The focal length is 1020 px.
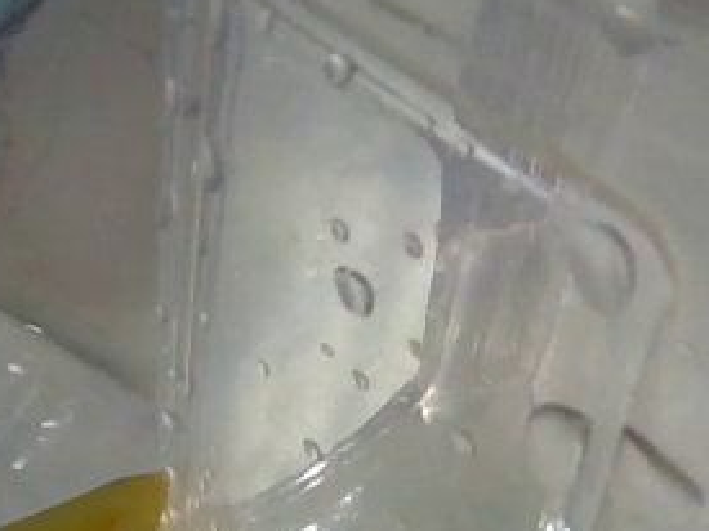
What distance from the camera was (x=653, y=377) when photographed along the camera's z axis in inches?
3.03

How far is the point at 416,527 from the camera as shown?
0.300 ft

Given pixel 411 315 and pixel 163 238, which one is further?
pixel 163 238

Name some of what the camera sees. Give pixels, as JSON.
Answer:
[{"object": "clear bottle", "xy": [658, 284]}]

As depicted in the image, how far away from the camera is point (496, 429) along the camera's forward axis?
8.4 cm

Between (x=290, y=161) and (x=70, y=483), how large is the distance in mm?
102

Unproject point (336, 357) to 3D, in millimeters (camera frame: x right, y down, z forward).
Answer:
(-1, 8, 90)

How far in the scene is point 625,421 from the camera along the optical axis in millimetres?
78

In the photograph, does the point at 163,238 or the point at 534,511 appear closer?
the point at 534,511

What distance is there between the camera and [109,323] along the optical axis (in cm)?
14.7

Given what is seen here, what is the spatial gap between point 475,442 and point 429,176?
23 mm

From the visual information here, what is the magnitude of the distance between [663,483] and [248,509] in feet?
0.128

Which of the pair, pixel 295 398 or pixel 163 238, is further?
pixel 163 238

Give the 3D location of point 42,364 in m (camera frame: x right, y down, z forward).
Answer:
(-0.044, 0.014, 0.155)

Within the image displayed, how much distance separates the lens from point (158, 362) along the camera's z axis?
0.466ft

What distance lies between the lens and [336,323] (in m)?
0.089

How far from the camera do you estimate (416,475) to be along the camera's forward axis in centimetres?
9.0
